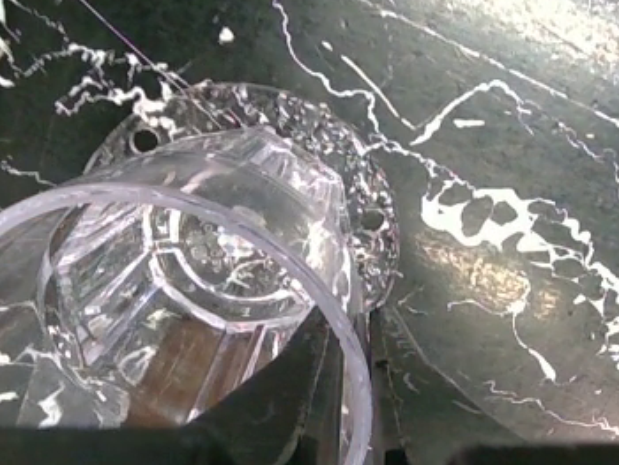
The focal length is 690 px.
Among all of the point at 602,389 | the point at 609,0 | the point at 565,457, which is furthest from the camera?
the point at 602,389

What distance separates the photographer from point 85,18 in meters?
0.229

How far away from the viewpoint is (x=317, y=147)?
0.245m

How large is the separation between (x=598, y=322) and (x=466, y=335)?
0.055 m

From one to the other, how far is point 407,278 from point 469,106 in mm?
69

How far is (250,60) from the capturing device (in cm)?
23.5

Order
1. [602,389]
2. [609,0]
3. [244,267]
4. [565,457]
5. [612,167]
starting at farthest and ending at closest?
[602,389]
[612,167]
[609,0]
[244,267]
[565,457]

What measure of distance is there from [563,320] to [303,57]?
146mm

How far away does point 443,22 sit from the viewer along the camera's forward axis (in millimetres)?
231

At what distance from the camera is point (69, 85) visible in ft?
0.777

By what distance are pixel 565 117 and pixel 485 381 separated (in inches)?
4.40

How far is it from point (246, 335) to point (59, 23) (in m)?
0.119

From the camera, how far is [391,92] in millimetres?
239

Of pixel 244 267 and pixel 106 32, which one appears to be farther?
pixel 106 32

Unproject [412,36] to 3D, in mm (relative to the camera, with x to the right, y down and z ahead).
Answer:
(35, -67, 232)

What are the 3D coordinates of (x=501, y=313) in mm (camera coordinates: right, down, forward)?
(77, 32, 271)

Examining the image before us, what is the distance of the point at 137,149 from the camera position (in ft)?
0.800

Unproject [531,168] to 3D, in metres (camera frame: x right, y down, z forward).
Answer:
(0.082, -0.024, 0.249)

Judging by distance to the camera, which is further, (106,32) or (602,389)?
(602,389)

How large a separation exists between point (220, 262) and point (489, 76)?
11.4 centimetres

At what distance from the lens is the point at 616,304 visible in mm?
270

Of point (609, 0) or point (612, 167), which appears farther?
point (612, 167)

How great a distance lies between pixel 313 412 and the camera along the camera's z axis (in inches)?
3.57
